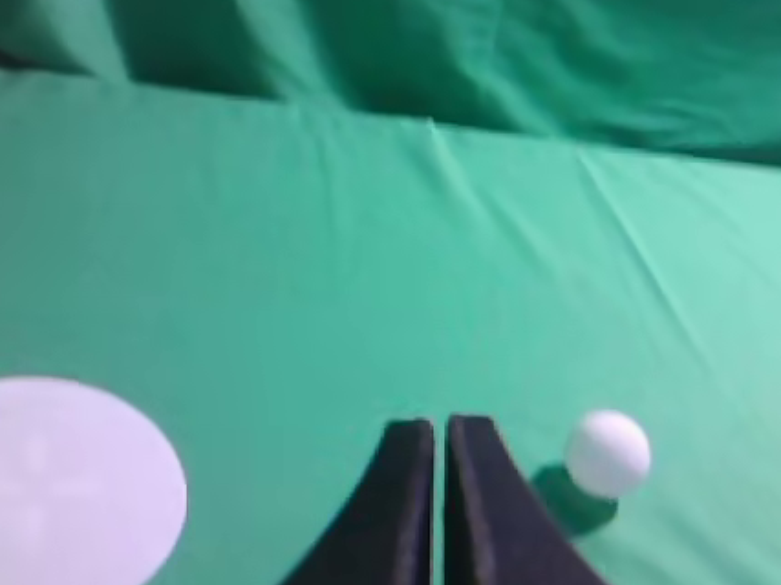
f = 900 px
[request] How far sideways must you move the gripper to be aligned with the flat white round plate at (x=21, y=501)? Report lengths in inches.
[reply] 6.3 inches to the left
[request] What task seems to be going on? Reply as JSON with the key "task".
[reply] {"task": "pick up the white ball, perhaps to put it on the plate"}
[request] How far in front of the end effector tip, along its axis, is the flat white round plate at (x=21, y=501)? Report lengths in inches.
[reply] 7.5 inches
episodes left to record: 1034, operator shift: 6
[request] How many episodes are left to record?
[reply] There are 1034 episodes left to record.
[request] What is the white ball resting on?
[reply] a green cloth
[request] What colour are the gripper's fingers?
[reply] dark grey or black
[request] According to the camera on the gripper, do we move up or down to point at the flat white round plate at (x=21, y=501)?
[reply] down
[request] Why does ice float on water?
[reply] Ice floats because it is less dense than liquid water.
